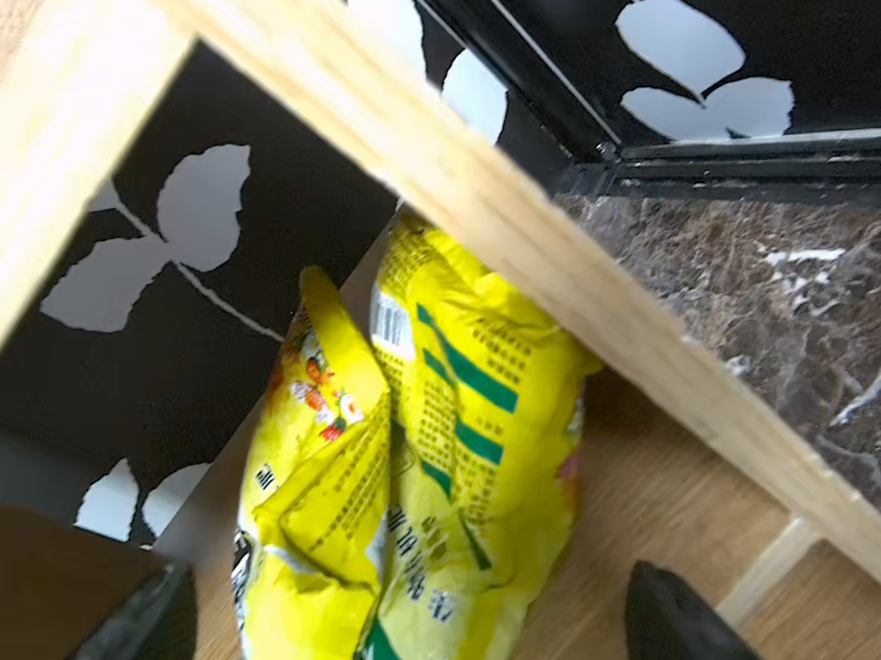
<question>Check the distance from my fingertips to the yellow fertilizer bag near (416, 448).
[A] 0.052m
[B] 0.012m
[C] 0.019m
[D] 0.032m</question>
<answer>[A] 0.052m</answer>
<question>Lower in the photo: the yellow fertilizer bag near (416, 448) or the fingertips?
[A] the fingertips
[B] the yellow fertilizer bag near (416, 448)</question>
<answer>[A] the fingertips</answer>
